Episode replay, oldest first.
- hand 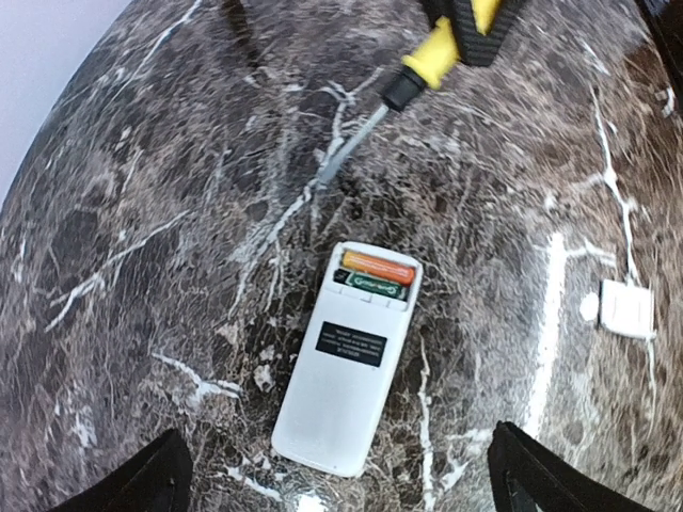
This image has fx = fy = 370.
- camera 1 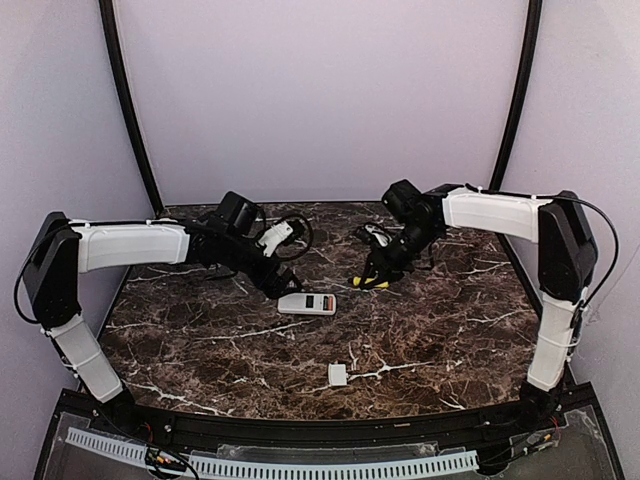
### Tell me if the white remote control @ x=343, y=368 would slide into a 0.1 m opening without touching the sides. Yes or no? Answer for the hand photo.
Yes

